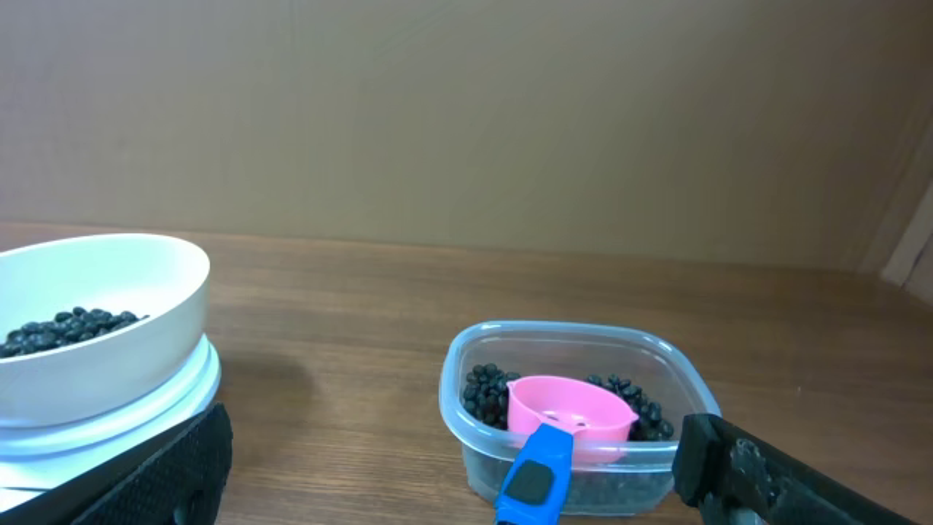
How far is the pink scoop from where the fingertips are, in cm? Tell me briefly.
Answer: Looks like 24.1 cm.
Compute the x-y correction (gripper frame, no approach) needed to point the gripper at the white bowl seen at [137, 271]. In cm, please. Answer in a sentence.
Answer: It's 26.1 cm to the left and 9.2 cm down in the gripper's frame.
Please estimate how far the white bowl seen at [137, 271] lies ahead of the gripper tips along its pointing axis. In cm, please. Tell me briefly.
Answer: Estimated 26.4 cm.
